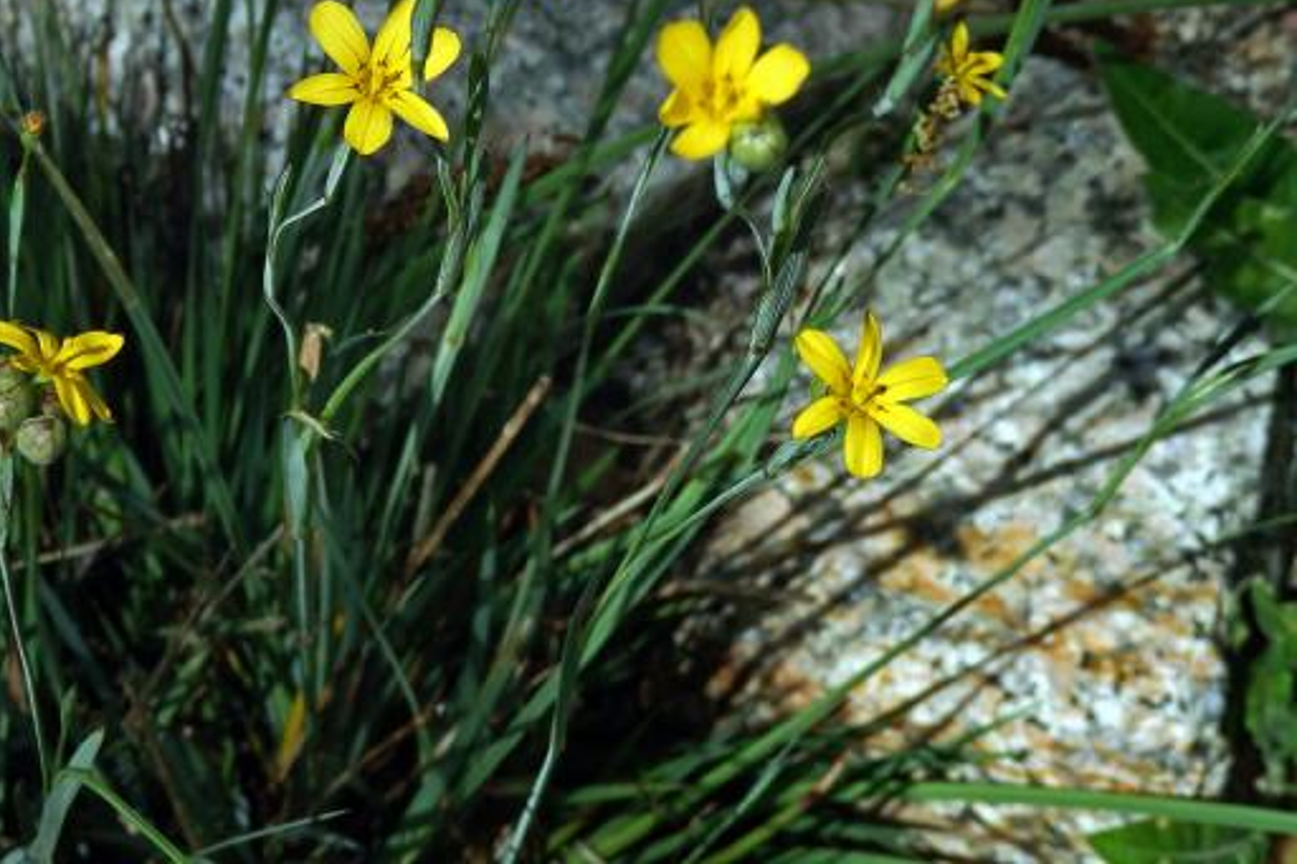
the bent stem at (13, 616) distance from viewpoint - 30.6 centimeters
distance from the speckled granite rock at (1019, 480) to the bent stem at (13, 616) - 21.3 centimeters
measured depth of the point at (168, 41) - 49.0 centimeters
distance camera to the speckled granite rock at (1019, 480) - 45.5 centimeters
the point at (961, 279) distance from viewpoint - 47.4 centimeters
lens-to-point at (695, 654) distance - 46.1 centimeters
